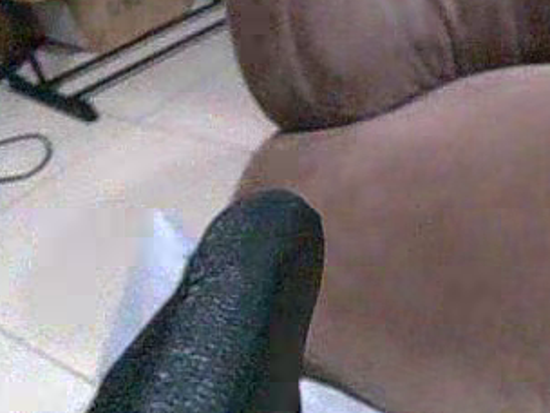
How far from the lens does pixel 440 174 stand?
0.631 metres

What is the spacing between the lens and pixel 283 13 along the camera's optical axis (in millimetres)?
718

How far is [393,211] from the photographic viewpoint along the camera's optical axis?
1.999 ft

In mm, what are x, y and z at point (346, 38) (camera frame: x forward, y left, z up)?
(736, -71, 168)

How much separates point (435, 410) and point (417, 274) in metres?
0.110

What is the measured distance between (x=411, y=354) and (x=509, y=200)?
15.9cm

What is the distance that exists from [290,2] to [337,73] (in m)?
0.084

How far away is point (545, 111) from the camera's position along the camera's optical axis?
68.9 cm

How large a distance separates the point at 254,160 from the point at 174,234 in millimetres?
118

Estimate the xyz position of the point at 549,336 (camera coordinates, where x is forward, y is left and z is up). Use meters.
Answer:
(0.470, -0.180, -0.086)

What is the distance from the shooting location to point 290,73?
74.2cm

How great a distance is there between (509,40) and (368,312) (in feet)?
1.361

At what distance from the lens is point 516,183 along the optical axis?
0.593 metres

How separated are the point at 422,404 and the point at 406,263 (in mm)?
117

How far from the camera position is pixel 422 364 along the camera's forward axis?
497mm

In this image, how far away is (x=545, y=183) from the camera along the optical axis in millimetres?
584

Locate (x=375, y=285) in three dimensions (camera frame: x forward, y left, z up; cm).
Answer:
(55.8, -7.6, -6.0)

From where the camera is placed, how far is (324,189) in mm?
670
